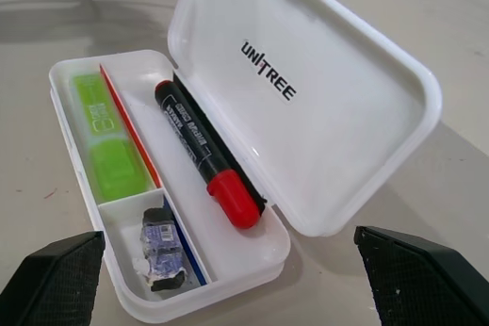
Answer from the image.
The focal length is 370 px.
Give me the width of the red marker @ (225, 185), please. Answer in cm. 1.6 cm
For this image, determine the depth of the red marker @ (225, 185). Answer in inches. 8.1 in
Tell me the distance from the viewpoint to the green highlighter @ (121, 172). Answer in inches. 8.1 in
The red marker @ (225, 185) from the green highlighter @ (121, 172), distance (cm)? 5.8 cm
